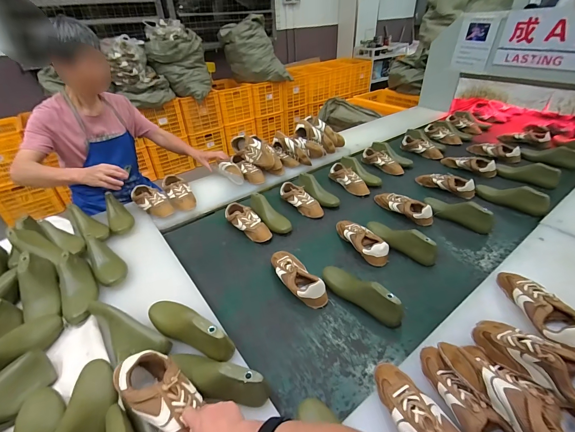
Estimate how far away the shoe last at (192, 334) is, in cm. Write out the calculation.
Opposite edges: (149, 307), (235, 350)
Actual span ≈ 21.8 cm
Apparent span = √((235 − 149)² + (350 − 307)²) = 96 px
Focal length ≈ 290 px
Depth = focal length × actual span / apparent span = 290 × 21.8 / 96 = 65.9 cm
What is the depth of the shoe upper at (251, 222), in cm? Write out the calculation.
Opposite edges: (227, 205), (270, 239)
Actual span ≈ 20.0 cm
Apparent span = √((270 − 227)² + (239 − 205)²) = 55 px
Depth = focal length × actual span / apparent span = 290 × 20.0 / 55 = 105.5 cm
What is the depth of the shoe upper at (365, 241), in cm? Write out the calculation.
Opposite edges: (340, 220), (386, 263)
Actual span ≈ 20.7 cm
Apparent span = √((386 − 340)² + (263 − 220)²) = 63 px
Depth = focal length × actual span / apparent span = 290 × 20.7 / 63 = 95.3 cm
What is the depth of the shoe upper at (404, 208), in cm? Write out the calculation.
Opposite edges: (374, 196), (432, 223)
Actual span ≈ 24.6 cm
Apparent span = √((432 − 374)² + (223 − 196)²) = 64 px
Depth = focal length × actual span / apparent span = 290 × 24.6 / 64 = 111.5 cm
